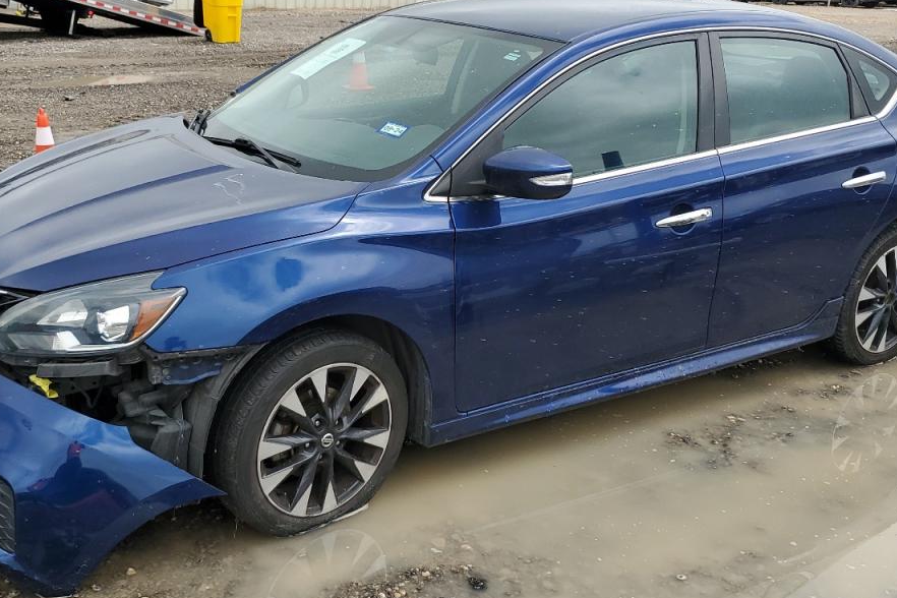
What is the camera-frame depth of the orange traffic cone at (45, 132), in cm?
697.3
